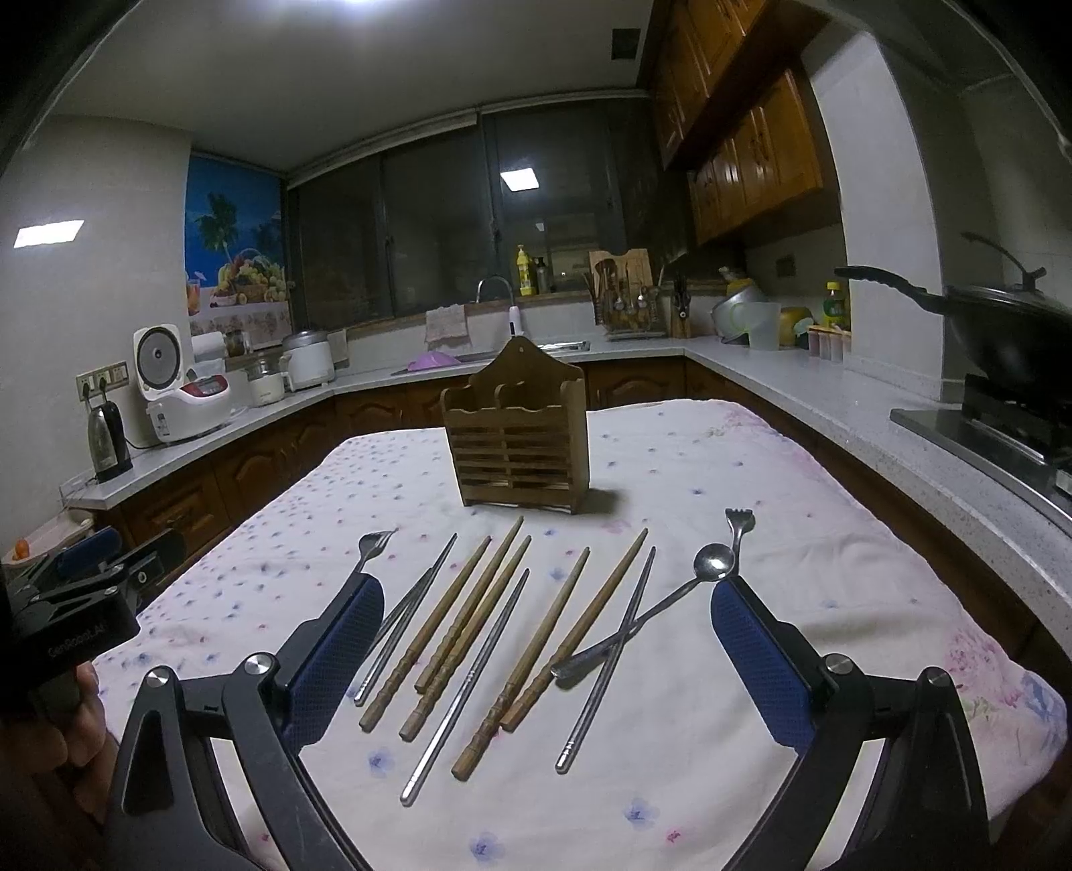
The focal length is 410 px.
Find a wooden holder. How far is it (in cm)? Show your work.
Pixel: (516, 443)
Edge pixels: (510, 338), (518, 506)
Size in the image = √((518 - 510)² + (506 - 338)²) = 168 px
True size ≈ 19.4 cm
Distance from the camera = focal length × true size / size in the image = 410 × 19.4 / 168 = 47.3 cm
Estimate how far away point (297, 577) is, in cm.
35.7
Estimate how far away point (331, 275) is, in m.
2.111
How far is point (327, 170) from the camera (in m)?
1.837
